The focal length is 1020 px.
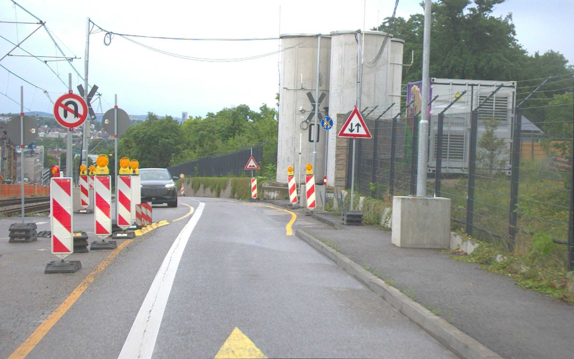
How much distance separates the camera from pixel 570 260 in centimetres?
1223

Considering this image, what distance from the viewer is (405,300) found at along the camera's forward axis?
1081 cm

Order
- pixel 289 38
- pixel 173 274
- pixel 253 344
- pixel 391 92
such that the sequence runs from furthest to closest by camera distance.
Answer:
pixel 289 38 → pixel 391 92 → pixel 173 274 → pixel 253 344

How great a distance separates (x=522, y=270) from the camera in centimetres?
1329

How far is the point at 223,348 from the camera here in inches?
335

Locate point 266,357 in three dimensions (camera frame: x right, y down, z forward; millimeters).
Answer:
(-146, 1426, 8092)

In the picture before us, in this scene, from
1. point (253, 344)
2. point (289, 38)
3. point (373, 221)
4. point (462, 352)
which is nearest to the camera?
point (462, 352)

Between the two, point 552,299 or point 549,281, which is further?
point 549,281

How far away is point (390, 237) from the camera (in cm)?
2125

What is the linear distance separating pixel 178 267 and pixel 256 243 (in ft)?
17.4

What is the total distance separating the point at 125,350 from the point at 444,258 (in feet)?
28.9

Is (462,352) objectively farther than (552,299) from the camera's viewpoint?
No

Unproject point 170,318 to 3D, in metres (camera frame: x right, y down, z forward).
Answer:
(-1.14, 1.40, 10.18)

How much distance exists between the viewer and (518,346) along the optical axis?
8.10 metres

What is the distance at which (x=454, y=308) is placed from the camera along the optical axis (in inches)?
405

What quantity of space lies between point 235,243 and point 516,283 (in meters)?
8.42

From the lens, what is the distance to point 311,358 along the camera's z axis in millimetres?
8131

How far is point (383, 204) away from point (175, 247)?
780 cm

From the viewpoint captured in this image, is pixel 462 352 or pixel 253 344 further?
pixel 253 344

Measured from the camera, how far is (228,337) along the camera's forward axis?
9.14 meters

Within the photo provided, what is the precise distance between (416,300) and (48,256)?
8.24 m

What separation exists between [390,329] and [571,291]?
265 centimetres

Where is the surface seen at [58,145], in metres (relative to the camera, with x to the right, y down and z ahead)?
(-3.82, -0.51, 17.25)
